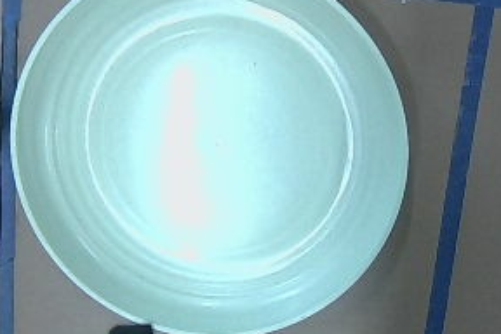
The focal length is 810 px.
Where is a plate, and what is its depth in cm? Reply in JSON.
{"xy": [209, 133], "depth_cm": 42.0}
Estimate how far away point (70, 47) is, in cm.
39.8
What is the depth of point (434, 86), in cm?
41.9
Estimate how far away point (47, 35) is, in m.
0.39
